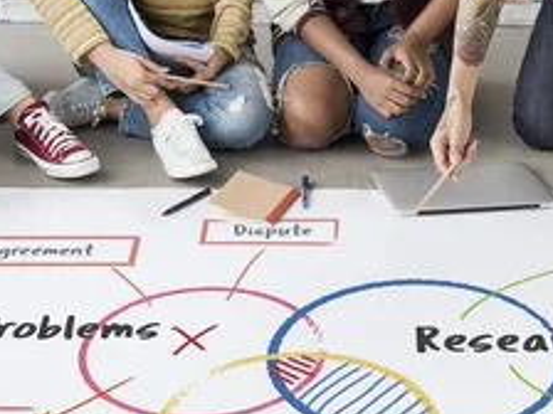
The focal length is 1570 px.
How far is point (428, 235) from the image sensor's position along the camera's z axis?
8.67 feet

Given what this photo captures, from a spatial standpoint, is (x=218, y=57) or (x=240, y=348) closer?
(x=240, y=348)

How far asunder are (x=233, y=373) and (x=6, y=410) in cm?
32

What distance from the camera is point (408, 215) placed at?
8.91 ft

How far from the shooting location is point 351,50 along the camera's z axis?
3011 millimetres

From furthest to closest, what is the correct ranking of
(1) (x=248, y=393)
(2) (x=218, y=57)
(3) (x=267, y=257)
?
(2) (x=218, y=57) → (3) (x=267, y=257) → (1) (x=248, y=393)

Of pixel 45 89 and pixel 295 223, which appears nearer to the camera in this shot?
pixel 295 223

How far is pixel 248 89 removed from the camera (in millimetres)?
3027

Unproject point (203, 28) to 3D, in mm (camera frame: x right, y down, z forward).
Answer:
(-148, -364, 3175)

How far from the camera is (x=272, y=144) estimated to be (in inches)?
122

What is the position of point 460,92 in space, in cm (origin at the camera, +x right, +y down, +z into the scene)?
(32, -20, 269)

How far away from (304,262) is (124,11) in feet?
2.50

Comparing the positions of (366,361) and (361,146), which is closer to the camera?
(366,361)

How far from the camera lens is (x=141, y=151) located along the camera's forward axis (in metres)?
3.07

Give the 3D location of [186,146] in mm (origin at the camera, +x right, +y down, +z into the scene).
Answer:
(-168, -113, 2919)

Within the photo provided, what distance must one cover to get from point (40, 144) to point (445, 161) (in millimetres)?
779

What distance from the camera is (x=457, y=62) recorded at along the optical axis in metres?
2.74

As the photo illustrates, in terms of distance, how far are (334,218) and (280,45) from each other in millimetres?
553

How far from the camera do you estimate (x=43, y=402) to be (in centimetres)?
216

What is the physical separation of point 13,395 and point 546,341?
771 mm

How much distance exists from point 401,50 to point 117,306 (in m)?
0.88

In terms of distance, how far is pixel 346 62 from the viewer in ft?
9.82

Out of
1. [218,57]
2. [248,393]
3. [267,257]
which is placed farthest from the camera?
[218,57]
